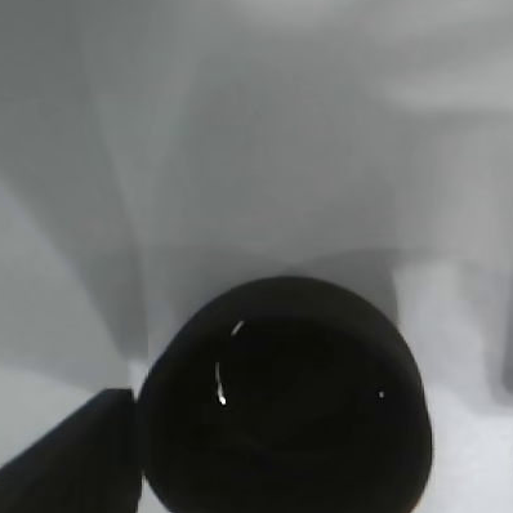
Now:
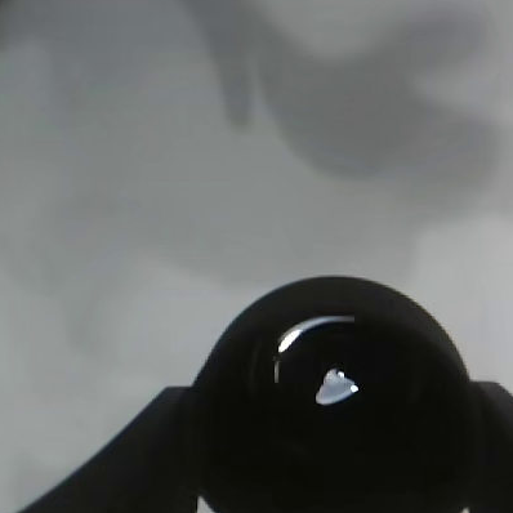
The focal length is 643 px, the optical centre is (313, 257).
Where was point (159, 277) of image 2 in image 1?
out of view
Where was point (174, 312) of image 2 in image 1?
out of view
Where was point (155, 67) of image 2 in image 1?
out of view
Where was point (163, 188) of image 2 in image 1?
out of view
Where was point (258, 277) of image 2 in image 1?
out of view
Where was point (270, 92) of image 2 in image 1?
out of view
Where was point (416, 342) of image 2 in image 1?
moved
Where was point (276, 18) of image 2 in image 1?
out of view
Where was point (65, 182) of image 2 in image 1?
out of view
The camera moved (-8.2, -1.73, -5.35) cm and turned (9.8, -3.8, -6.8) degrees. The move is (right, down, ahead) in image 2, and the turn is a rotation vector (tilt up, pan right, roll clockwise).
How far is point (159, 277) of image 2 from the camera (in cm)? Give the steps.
Match in image 1: out of view, so can't triangulate
Estimated depth ≈ 20.3 cm
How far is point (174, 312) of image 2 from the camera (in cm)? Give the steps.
Match in image 1: out of view, so can't triangulate
Estimated depth ≈ 20.4 cm
